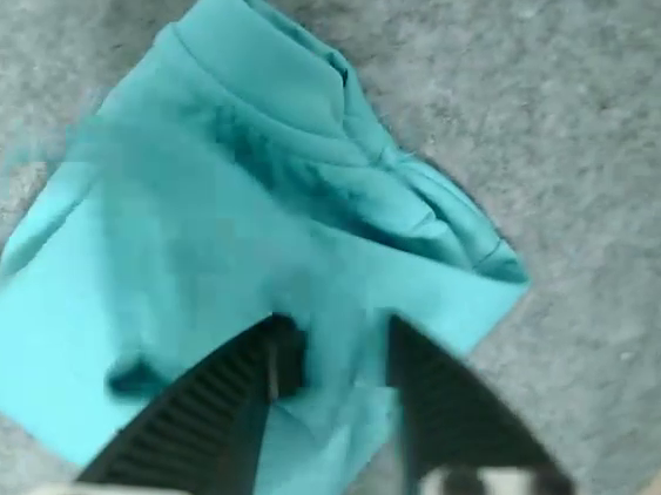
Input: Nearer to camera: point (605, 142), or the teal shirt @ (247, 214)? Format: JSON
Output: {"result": "teal shirt @ (247, 214)"}
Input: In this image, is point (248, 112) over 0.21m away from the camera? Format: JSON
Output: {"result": false}
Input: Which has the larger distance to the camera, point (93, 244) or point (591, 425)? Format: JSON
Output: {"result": "point (591, 425)"}
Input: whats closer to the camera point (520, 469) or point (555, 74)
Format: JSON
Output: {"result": "point (520, 469)"}
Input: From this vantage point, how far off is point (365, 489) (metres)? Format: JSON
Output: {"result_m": 0.207}
